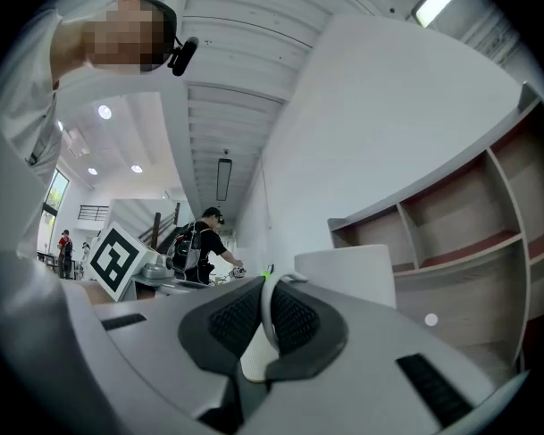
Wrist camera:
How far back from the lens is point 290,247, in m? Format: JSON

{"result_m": 1.192}

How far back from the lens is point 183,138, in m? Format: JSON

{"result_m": 1.472}

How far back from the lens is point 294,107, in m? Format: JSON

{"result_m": 1.119}

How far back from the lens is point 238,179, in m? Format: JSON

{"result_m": 2.785}

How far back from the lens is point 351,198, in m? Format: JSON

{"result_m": 0.624}

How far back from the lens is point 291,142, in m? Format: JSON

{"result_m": 1.192}

